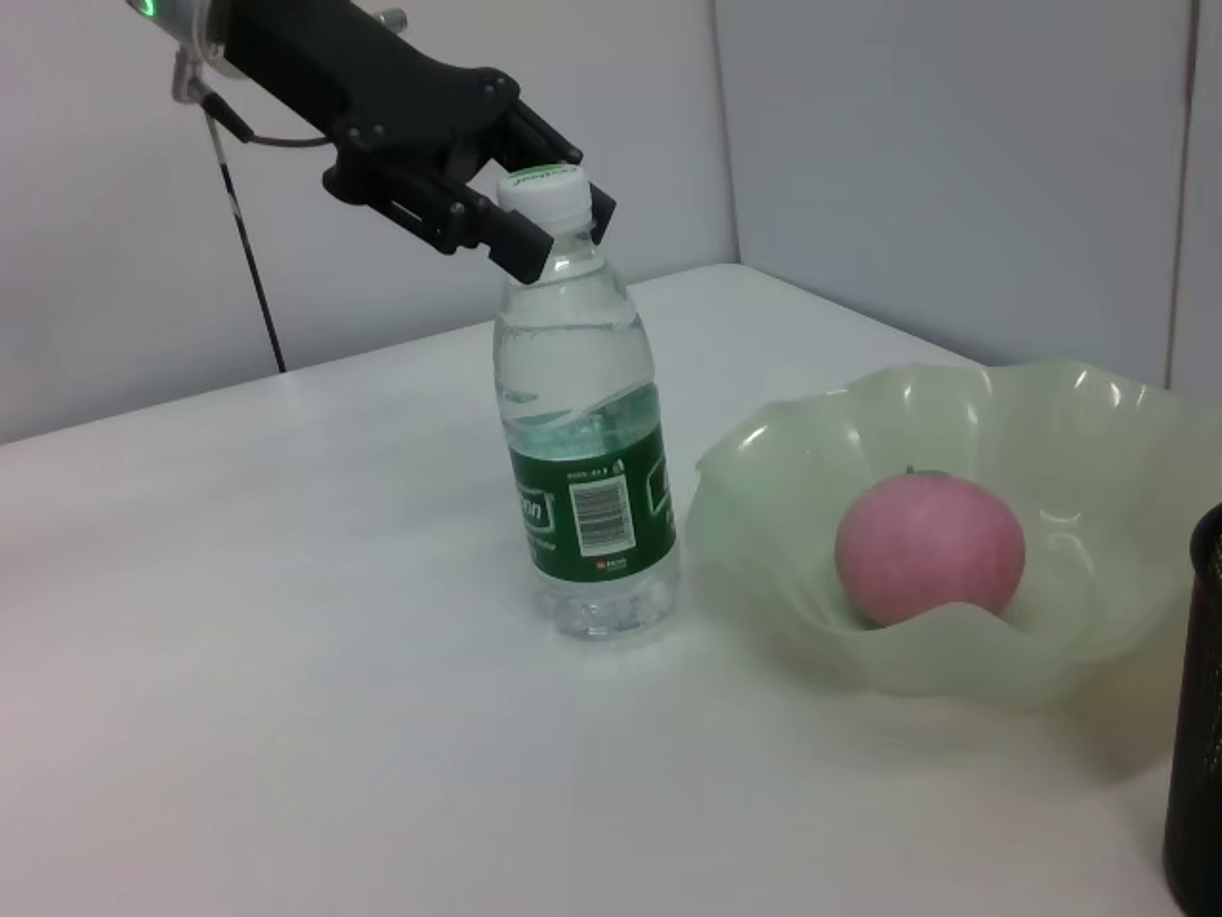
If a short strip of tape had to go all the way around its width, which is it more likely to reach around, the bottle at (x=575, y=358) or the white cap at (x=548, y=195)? the white cap
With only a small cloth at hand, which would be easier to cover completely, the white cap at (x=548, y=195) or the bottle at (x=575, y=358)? the white cap
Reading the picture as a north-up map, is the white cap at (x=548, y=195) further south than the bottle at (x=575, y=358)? no
